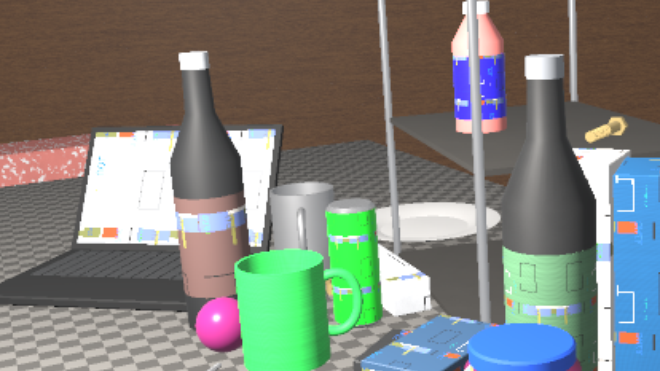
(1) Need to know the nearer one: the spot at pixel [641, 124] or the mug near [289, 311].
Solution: the mug near [289, 311]
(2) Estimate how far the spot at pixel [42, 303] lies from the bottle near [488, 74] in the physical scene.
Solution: roughly 607 mm
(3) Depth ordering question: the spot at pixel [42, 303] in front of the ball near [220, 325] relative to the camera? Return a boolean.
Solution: false
